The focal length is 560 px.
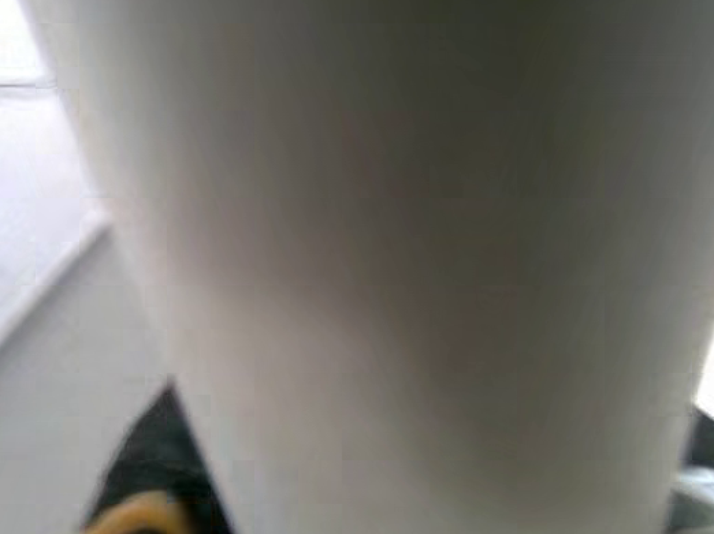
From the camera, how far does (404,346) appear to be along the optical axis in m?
0.048

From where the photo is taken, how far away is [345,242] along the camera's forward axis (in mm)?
45

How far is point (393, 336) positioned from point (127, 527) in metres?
0.036

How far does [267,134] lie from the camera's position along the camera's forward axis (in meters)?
0.043

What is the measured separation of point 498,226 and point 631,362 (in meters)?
0.019

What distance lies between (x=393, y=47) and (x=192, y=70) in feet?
0.052

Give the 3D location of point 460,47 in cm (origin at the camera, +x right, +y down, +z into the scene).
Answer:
(0.7, -1.6, 4.0)

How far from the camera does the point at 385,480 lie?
54mm

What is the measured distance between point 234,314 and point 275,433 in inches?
0.51

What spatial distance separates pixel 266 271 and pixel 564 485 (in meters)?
0.036

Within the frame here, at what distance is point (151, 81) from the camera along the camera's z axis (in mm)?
44

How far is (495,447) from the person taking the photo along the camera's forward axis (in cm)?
5.2

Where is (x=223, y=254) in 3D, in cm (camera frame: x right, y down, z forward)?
(-1.2, -0.1, 4.8)

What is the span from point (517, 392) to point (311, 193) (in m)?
0.025

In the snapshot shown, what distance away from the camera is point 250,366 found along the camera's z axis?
52 millimetres

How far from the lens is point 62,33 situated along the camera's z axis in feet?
0.152

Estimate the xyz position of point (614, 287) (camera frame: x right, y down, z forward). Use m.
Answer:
(0.022, 0.002, 0.047)

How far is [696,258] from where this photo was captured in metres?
0.049
